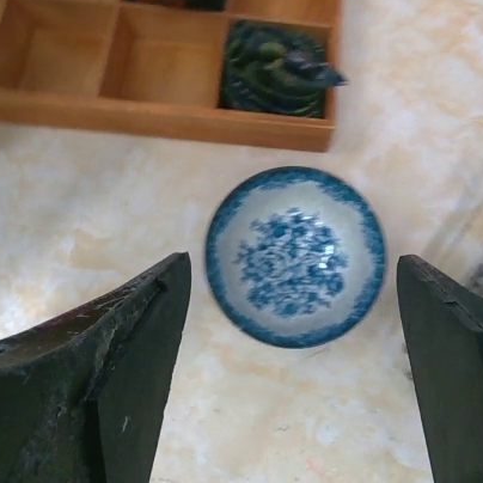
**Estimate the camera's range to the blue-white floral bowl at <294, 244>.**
The blue-white floral bowl at <294, 244> sits 352 mm from the camera.

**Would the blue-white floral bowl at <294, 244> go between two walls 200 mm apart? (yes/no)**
Yes

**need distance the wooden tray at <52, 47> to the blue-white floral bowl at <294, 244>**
A string stretched from the wooden tray at <52, 47> to the blue-white floral bowl at <294, 244> would measure 264 mm.

